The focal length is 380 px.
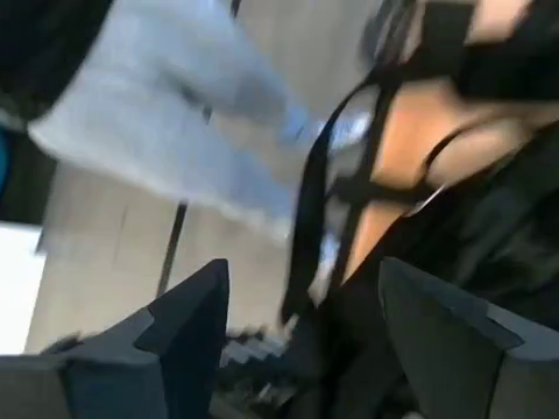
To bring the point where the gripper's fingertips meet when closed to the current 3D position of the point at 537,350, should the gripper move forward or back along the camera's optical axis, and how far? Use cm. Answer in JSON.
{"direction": "back", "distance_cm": 5.2}

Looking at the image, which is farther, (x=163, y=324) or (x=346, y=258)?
(x=346, y=258)

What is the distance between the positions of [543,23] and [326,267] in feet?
0.960

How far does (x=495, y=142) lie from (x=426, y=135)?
0.197ft

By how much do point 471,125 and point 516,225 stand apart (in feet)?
0.326

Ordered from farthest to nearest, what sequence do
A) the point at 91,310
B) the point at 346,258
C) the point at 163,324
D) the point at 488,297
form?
the point at 91,310, the point at 346,258, the point at 488,297, the point at 163,324

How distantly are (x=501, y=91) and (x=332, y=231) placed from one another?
8.04 inches

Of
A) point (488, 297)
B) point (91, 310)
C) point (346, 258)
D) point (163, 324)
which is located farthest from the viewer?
point (91, 310)

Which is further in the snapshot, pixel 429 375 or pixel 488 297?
pixel 488 297

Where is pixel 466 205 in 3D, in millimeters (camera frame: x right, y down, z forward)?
(159, -3, 323)

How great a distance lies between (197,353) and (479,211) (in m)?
0.302

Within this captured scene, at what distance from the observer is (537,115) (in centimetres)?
31.1

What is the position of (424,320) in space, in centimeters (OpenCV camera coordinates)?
(3.1, 2.4, 8.1)

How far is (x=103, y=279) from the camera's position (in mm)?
2437

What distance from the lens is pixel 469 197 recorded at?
321 millimetres

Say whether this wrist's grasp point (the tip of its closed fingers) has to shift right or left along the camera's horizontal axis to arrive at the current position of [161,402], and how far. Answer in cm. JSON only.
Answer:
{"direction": "left", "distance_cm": 2.6}

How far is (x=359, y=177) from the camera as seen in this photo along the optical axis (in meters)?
0.403

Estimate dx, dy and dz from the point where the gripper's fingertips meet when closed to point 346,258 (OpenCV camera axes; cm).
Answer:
(6.2, 3.3, 28.9)

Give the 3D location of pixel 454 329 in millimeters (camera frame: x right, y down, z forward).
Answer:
(33, 23, 71)

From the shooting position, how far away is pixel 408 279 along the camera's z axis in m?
0.089

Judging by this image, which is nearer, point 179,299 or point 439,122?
point 179,299

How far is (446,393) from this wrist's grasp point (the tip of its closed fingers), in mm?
46

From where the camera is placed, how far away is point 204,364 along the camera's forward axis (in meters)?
0.079

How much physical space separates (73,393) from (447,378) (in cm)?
6.7

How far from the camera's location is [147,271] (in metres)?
2.147

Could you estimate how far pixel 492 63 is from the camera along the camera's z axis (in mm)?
339

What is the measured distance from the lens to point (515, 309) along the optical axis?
0.301m
